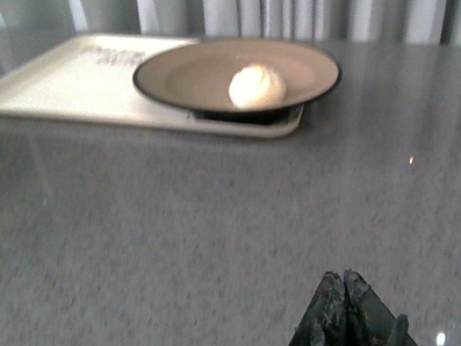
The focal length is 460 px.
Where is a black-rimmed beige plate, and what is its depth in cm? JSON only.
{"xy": [191, 76], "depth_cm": 54.4}
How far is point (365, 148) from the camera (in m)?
0.46
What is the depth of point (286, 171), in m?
0.42
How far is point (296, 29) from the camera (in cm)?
77.3
